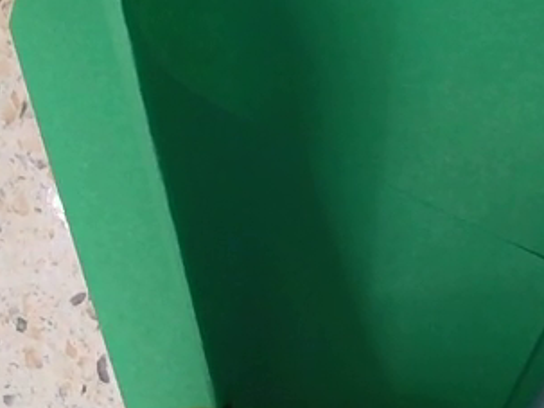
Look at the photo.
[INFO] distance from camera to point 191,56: 100 mm.
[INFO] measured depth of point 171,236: 102 mm.
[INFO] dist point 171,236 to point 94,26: 35 mm.
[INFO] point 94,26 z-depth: 106 mm.
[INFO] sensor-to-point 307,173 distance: 95 mm.
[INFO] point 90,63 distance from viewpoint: 107 mm.
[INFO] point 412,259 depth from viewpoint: 91 mm.
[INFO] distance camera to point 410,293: 91 mm.
